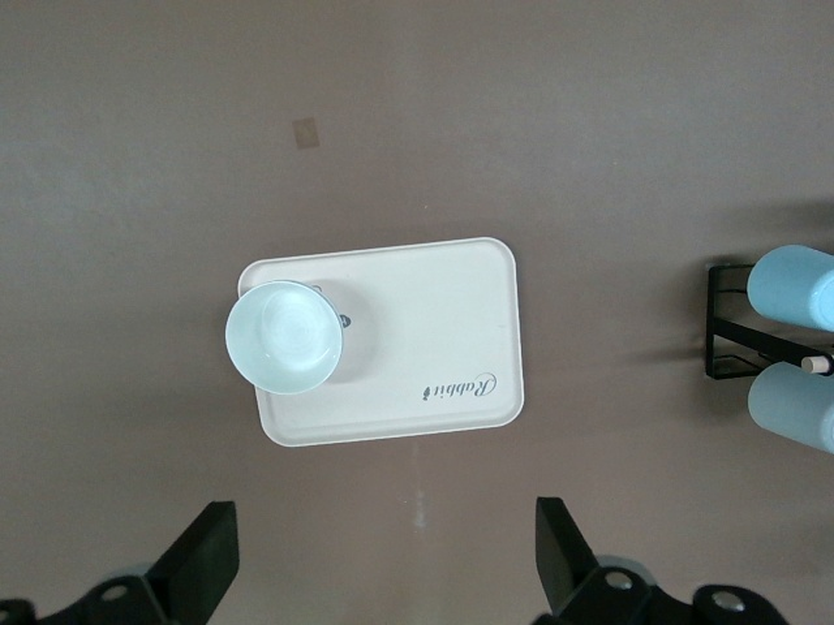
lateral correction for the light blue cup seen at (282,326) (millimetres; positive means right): -142
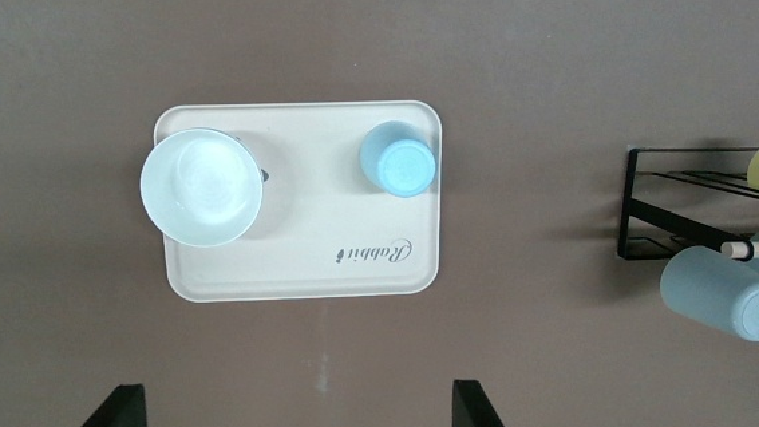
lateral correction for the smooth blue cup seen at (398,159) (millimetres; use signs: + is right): 67
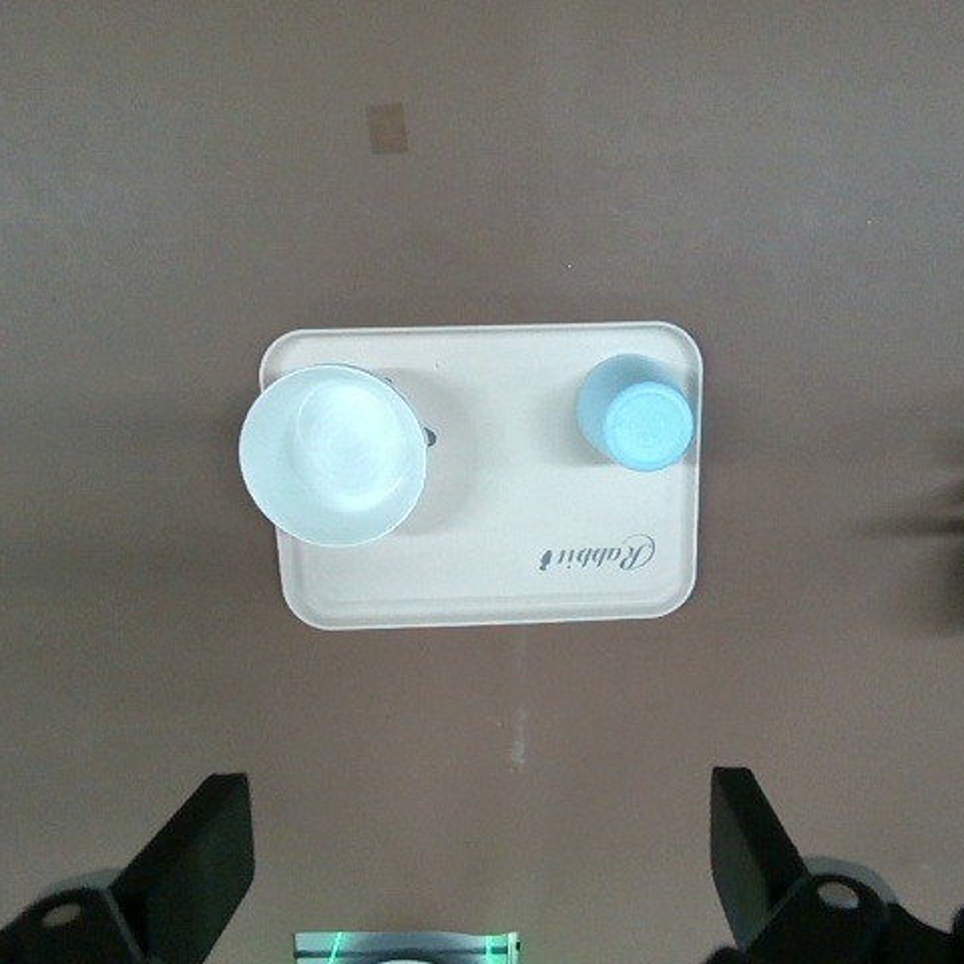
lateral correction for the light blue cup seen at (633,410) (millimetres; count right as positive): 68
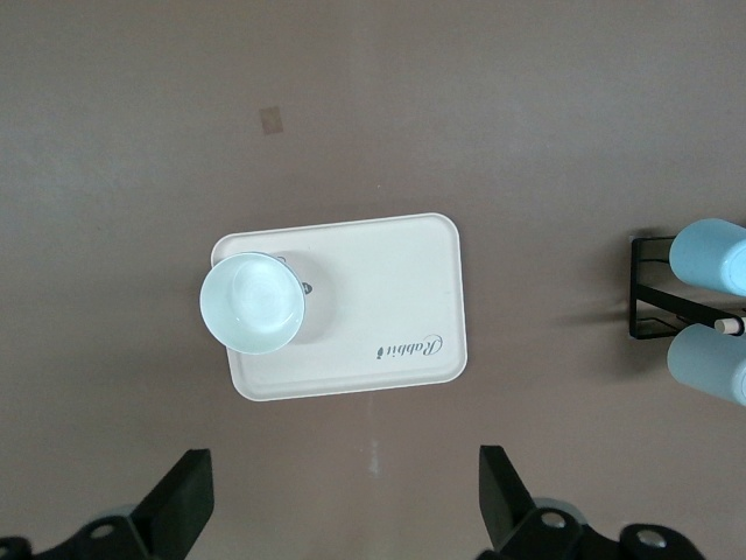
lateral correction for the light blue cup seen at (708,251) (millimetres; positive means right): 334
